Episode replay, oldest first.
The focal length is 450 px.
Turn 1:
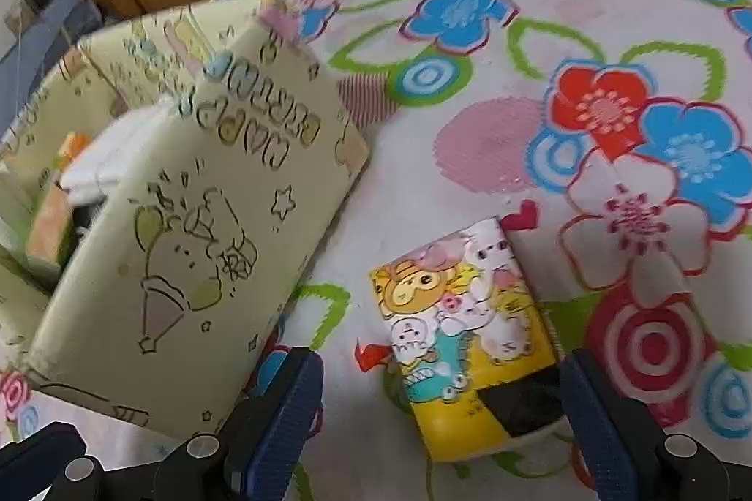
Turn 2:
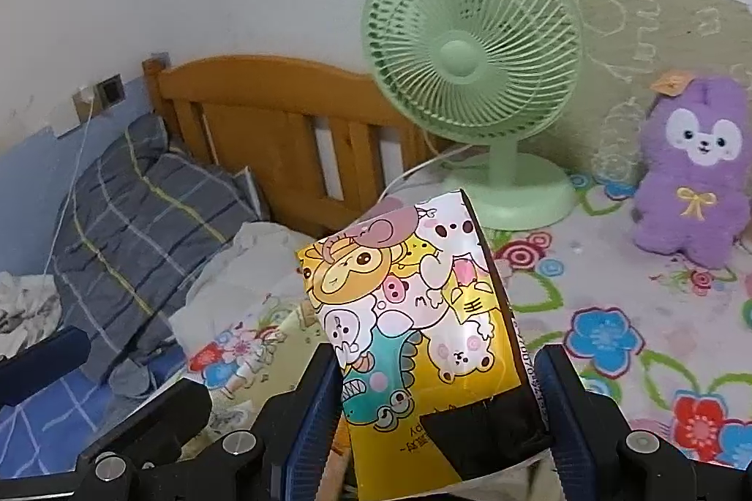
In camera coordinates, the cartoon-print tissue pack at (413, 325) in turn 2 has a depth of 4 inches.
